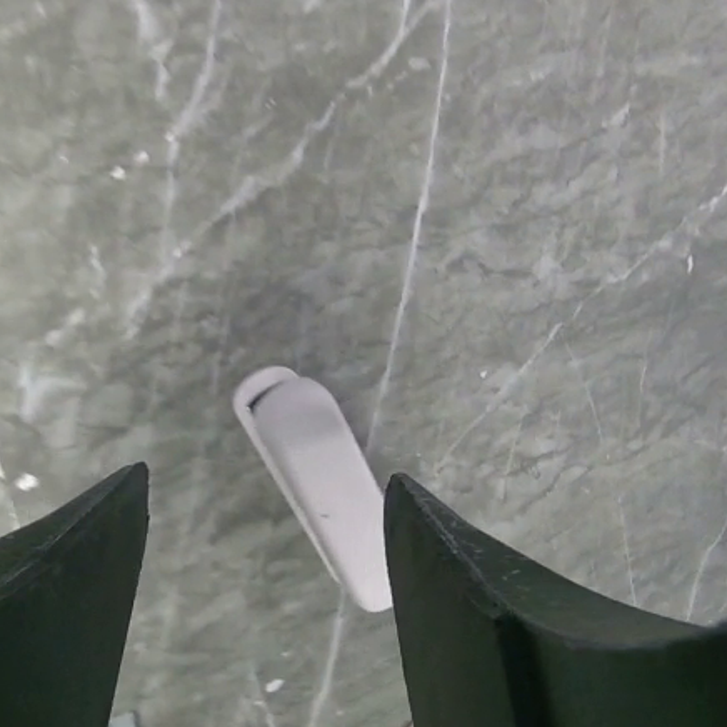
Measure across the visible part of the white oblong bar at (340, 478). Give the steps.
Real size ≈ 3.2 cm
Endpoints: (292, 508), (367, 463)
Size in pixels = √((367 - 292)² + (508 - 463)²) = 87 px
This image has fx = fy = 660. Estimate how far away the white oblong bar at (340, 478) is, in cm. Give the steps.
Distance = focal length × real size / size in pixels = 660 × 3.2 / 87 = 24.3 cm
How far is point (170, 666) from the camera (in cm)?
27.8
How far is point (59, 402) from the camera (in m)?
0.248
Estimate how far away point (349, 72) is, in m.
0.261
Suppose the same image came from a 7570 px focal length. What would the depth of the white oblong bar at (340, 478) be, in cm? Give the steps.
Distance = focal length × real size / size in pixels = 7570 × 3.2 / 87 = 278.4 cm
